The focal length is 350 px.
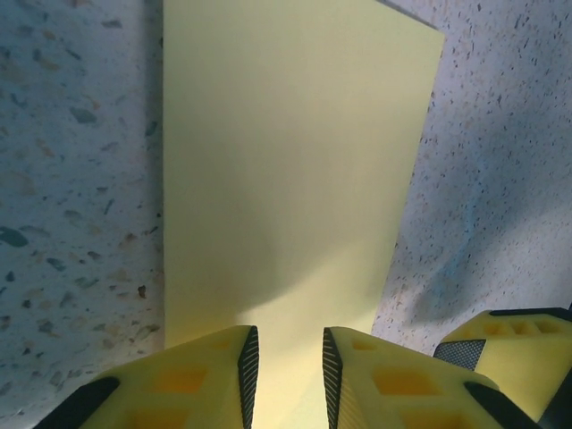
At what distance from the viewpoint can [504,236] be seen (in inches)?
8.95

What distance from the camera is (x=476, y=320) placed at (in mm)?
174

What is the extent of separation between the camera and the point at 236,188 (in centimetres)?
9.1

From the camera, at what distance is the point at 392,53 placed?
0.362ft

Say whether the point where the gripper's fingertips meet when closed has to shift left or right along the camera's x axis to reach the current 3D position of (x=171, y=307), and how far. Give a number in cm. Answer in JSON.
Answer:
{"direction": "left", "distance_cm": 3.1}

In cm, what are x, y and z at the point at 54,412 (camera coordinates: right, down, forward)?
(-3.6, 3.1, 5.4)

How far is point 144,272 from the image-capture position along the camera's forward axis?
83mm

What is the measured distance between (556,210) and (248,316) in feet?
0.970

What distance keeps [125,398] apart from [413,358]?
5.4cm

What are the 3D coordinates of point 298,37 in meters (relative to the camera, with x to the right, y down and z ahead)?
(0.003, -0.045, 0.088)

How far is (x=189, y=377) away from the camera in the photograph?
6.7 cm

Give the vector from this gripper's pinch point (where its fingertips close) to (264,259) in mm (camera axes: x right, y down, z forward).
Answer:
(-8, -20, 12)

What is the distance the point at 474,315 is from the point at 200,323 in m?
0.215

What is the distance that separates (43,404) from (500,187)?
0.223 m

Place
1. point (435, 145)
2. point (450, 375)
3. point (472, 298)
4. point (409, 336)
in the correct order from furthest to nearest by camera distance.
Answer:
point (472, 298)
point (409, 336)
point (435, 145)
point (450, 375)

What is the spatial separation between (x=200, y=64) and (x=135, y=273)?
5.0 cm

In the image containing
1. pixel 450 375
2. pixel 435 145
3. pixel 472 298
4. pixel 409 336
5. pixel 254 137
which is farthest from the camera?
pixel 472 298

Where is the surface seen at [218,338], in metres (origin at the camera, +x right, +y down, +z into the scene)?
(-0.015, 0.029, 0.080)

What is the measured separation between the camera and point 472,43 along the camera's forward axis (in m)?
0.135

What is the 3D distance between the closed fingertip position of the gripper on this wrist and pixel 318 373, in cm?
6.1

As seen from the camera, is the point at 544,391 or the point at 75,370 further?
the point at 544,391

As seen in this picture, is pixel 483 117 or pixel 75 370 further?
pixel 483 117

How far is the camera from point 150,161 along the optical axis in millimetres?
76

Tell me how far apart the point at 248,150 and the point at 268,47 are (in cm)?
2.5

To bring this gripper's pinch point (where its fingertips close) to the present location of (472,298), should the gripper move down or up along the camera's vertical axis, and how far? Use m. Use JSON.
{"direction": "down", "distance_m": 0.022}

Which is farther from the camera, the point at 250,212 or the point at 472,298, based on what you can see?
the point at 472,298

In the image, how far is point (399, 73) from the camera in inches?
4.54
